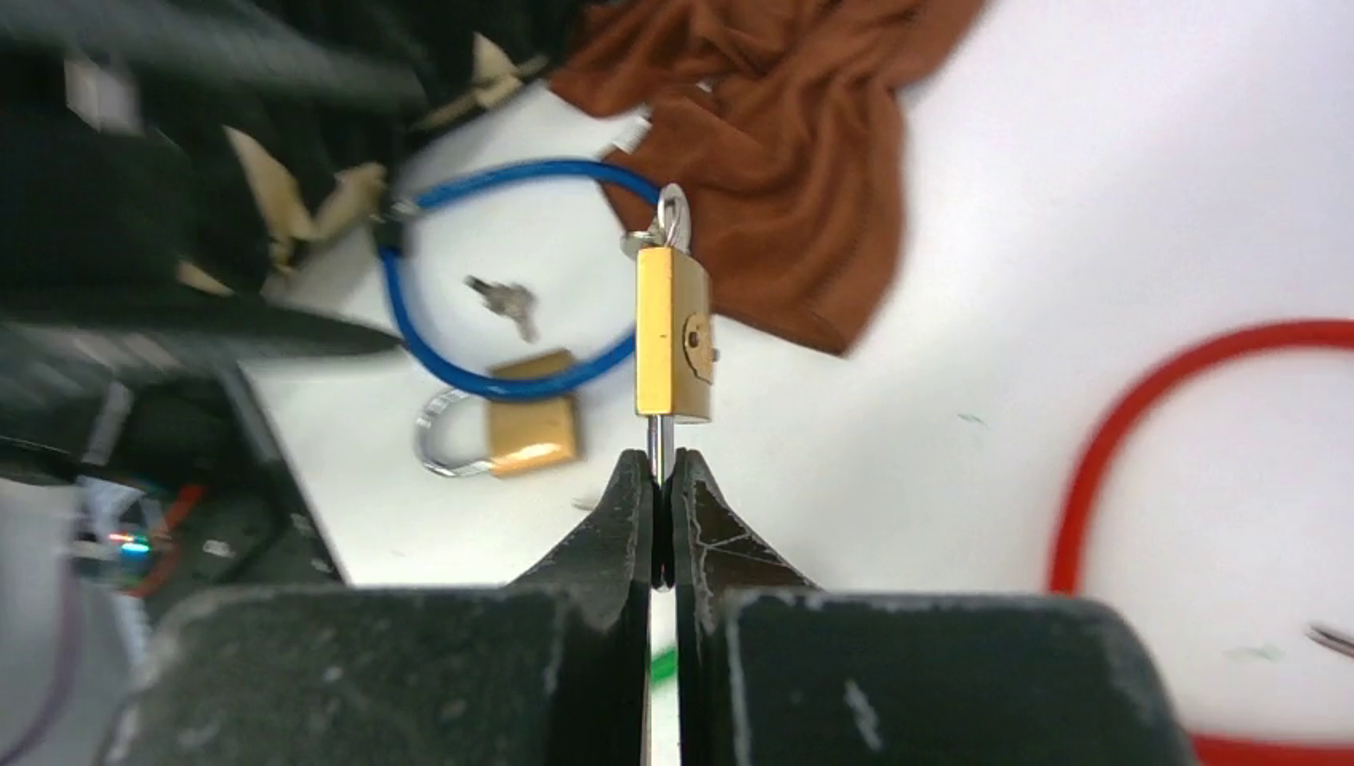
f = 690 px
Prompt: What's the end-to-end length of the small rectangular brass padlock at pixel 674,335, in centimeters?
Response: 3.1 centimeters

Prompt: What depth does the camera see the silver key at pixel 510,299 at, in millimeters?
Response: 428 millimeters

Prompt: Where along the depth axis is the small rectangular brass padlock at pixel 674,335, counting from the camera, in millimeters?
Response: 125 millimeters

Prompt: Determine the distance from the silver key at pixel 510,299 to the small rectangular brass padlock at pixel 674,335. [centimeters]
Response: 32.3 centimeters

